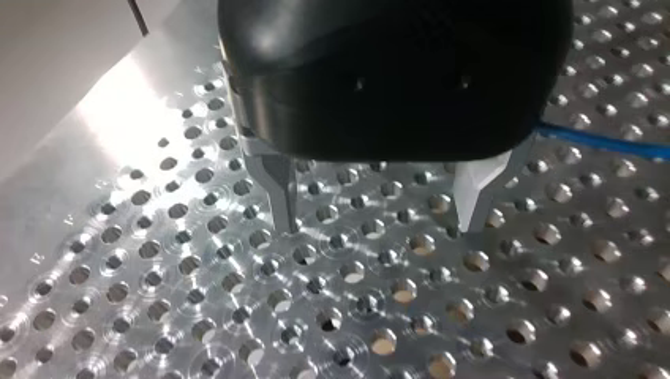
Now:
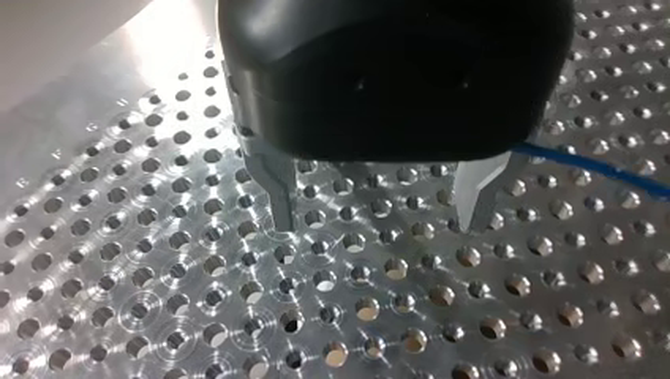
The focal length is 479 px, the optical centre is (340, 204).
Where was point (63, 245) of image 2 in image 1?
[65, 297]
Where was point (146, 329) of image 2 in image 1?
[175, 363]
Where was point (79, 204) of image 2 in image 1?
[72, 252]
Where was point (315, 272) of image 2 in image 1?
[340, 266]
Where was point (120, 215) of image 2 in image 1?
[120, 253]
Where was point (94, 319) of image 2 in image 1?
[115, 366]
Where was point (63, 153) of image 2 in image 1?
[43, 205]
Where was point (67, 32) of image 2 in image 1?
[20, 86]
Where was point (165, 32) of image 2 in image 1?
[124, 67]
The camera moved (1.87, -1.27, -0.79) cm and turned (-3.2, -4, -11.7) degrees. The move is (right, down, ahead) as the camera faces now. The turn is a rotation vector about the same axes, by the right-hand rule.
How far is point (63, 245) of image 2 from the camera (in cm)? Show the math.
In image 1: (65, 297)
Lens distortion: small
Without the rotation = (65, 297) rotated by (3.2, 4, 11.7) degrees = (99, 215)
Disparity in x = 99 − 63 = 36 px
Pixels from centre = 99 − 340 = -241 px
Depth = (focal length × move right − pixels from centre × move ahead) ÷ disparity = (479 × 1.87 − (-241) × (-0.79)) ÷ 36 = (895.73 − 190.39) ÷ 36 = 705.34 ÷ 36 = 19.6 cm
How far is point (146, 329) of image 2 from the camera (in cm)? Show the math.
In image 1: (175, 363)
Lens distortion: small
Without the rotation = (175, 363) rotated by (3.2, 4, 11.7) degrees = (189, 299)
Disparity in x = 189 − 146 = 43 px
Pixels from centre = 189 − 340 = -151 px
Depth = (focal length × move right − pixels from centre × move ahead) ÷ disparity = (479 × 1.87 − (-151) × (-0.79)) ÷ 43 = (895.73 − 119.29) ÷ 43 = 776.44 ÷ 43 = 18.1 cm
